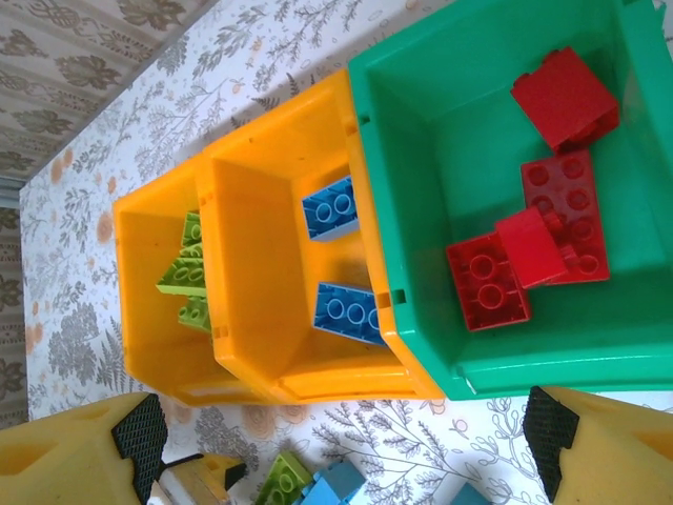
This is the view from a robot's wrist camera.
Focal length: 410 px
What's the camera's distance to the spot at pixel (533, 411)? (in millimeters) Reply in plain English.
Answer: Approximately 91mm.
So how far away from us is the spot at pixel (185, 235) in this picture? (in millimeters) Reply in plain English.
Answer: The camera is 371mm from the spot at pixel (185, 235).
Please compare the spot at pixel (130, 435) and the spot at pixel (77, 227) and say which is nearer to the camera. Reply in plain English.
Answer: The nearer one is the spot at pixel (130, 435).
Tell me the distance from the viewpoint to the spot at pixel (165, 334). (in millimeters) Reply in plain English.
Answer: Close to 345mm.
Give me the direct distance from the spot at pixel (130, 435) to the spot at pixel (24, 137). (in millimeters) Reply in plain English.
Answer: Looks like 711mm.
